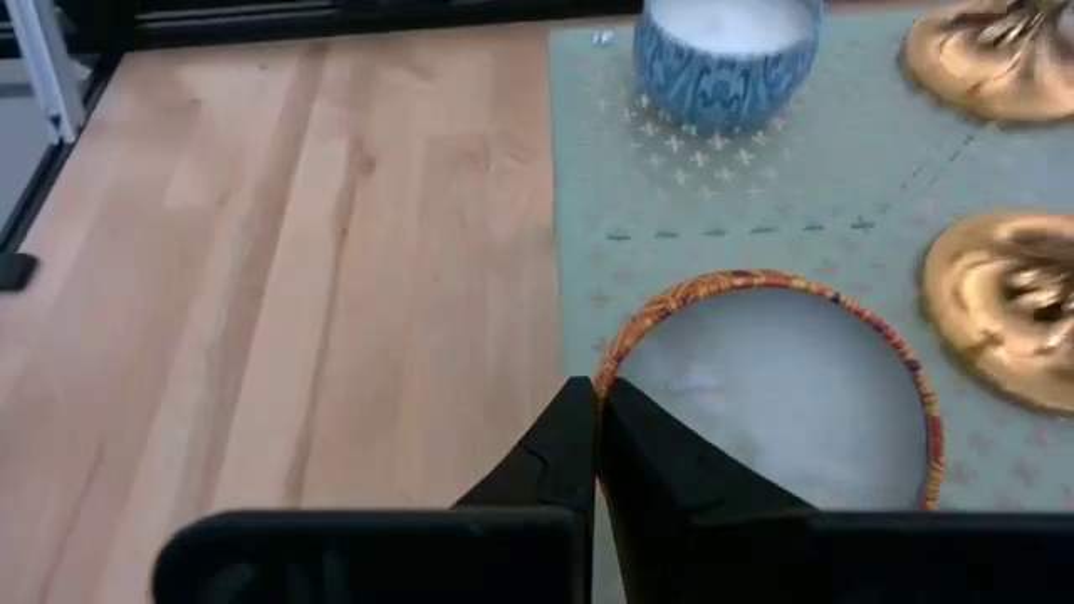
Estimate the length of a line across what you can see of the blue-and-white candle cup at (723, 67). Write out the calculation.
Real size ≈ 5.8 cm
Edges: (635, 67), (811, 67)
Apparent size = 811 - 635 = 176 px
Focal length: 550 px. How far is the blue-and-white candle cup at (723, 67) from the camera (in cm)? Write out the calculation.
Distance from the camera = focal length × real size / apparent size = 550 × 5.8 / 176 = 18.1 cm
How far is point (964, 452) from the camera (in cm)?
14.1
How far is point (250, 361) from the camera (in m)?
0.319
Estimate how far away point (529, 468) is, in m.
0.067
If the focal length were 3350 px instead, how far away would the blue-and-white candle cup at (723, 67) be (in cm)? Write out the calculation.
Distance from the camera = focal length × real size / apparent size = 3350 × 5.8 / 176 = 110.4 cm
